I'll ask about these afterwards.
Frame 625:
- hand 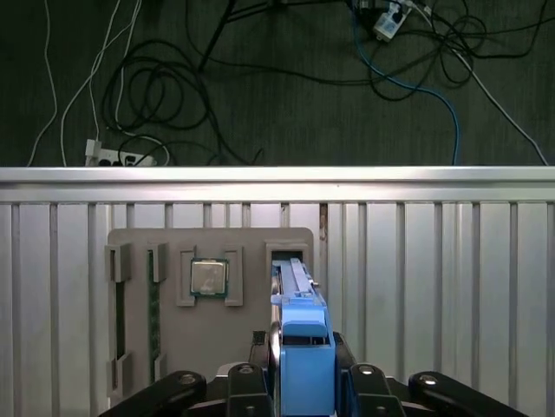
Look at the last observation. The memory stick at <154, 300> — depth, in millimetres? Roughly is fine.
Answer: 332 millimeters
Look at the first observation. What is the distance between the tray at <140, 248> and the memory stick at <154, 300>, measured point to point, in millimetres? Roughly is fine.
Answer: 54 millimeters
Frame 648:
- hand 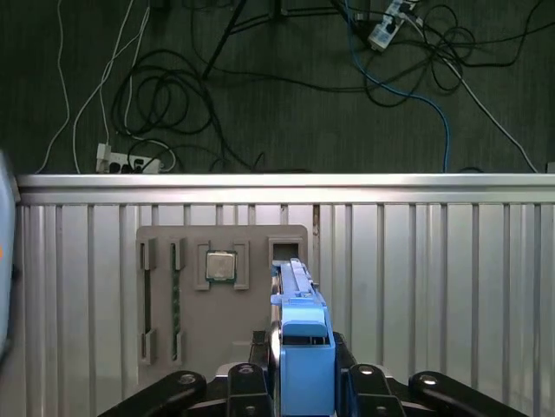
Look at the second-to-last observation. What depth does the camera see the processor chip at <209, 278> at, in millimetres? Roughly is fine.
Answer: 334 millimeters
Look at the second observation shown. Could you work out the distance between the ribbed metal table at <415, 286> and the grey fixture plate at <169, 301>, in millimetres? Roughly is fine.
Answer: 303 millimeters
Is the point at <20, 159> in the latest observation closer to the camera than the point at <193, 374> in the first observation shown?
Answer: Nope
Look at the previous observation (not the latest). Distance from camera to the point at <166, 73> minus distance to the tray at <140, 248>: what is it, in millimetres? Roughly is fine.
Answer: 853 millimeters
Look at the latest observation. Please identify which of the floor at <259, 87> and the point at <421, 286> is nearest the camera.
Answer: The point at <421, 286>
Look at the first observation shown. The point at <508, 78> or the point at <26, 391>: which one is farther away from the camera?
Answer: The point at <508, 78>
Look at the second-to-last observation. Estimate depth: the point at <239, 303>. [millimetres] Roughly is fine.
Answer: 336 millimeters
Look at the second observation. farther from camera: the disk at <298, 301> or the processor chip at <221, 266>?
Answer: The processor chip
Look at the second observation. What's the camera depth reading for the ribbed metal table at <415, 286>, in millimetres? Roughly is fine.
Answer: 427 millimeters
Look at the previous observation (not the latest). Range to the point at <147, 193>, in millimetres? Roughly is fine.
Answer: 354 millimeters
